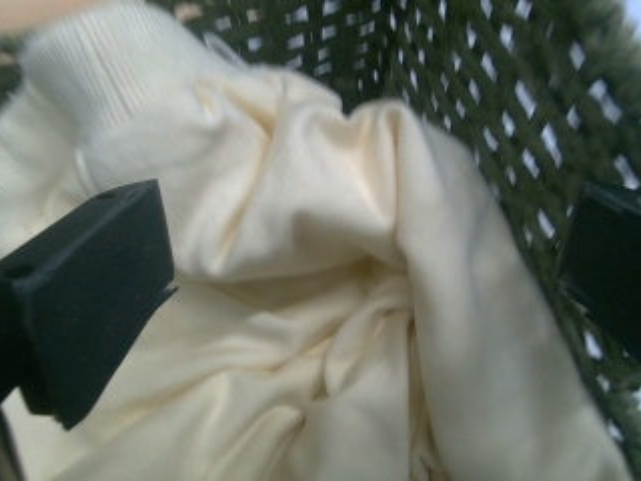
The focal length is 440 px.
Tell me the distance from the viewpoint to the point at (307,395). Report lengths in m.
0.139 m
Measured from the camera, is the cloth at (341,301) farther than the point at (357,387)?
yes
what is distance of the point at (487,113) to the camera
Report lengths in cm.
12.3 cm
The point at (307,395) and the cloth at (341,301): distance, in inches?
1.3 in
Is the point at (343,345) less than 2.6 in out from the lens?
no
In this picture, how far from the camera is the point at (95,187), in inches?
4.5 in
